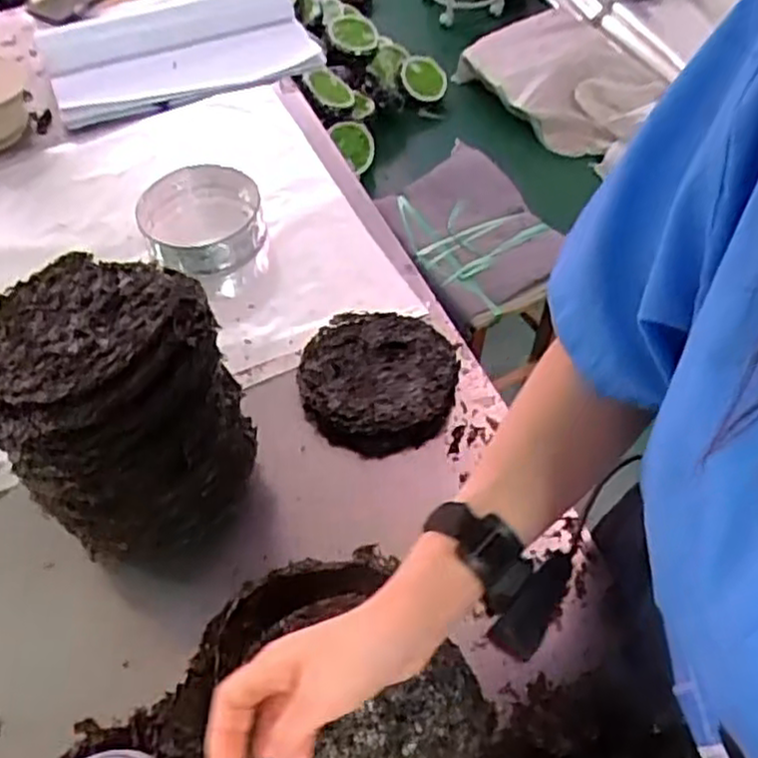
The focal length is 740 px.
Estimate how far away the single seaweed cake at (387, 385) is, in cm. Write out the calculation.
Edge pixels: (296, 380), (458, 380)
Real size ≈ 20.7 cm
Apparent size = 458 - 296 = 162 px
Distance from the camera = focal length * real size / apparent size = 740 * 20.7 / 162 = 94.6 cm
